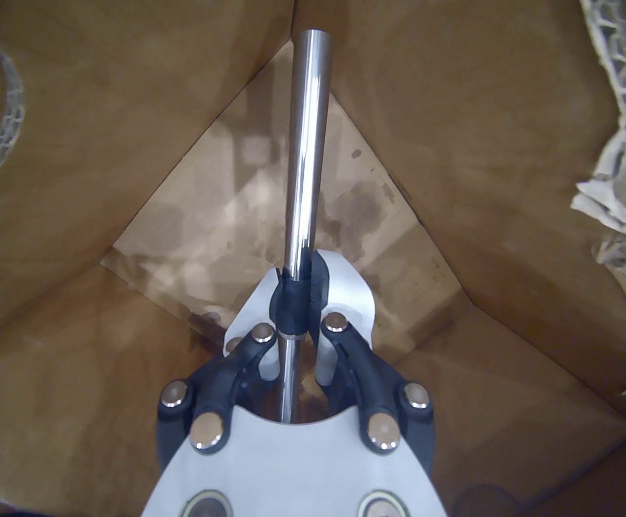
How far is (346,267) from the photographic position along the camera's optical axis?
106mm

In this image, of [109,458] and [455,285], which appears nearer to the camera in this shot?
[109,458]

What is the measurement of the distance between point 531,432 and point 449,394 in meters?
0.058

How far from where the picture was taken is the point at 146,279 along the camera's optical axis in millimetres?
197

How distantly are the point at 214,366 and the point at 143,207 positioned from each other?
0.158m

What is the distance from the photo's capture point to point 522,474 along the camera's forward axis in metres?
0.131

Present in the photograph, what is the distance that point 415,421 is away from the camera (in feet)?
0.209

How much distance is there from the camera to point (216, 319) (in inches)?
8.55

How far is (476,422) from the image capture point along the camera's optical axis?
0.547 ft

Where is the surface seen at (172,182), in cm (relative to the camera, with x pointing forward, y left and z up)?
(17.4, 9.9, 5.8)

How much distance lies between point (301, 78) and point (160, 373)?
7.44 inches

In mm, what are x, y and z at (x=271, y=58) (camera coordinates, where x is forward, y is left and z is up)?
(152, 23, 138)

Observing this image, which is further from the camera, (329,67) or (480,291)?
(480,291)

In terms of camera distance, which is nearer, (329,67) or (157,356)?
(329,67)

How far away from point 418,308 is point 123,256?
269 millimetres

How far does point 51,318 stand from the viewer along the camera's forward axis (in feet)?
0.416

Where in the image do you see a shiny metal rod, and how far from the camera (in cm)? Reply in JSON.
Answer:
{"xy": [304, 147], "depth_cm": 10.1}

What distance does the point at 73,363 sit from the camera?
0.121m

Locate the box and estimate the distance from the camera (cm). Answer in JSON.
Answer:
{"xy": [219, 205], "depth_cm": 18.3}
